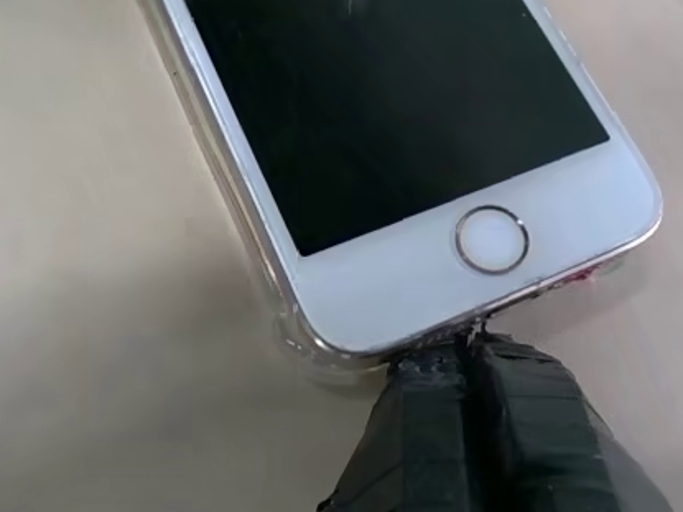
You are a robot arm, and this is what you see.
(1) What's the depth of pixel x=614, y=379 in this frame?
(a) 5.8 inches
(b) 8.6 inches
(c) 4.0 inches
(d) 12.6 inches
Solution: (c) 4.0 inches
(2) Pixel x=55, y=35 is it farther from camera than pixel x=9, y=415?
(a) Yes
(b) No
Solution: (a) Yes
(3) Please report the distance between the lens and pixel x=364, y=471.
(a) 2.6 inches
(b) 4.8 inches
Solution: (a) 2.6 inches
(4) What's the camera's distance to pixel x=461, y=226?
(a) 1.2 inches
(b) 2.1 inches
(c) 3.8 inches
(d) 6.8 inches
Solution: (c) 3.8 inches
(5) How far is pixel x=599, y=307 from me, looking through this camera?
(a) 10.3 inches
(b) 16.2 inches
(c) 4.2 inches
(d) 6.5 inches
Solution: (c) 4.2 inches
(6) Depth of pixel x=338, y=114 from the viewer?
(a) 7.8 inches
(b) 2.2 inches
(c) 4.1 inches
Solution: (c) 4.1 inches
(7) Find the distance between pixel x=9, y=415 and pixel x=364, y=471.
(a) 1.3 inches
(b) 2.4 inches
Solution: (b) 2.4 inches
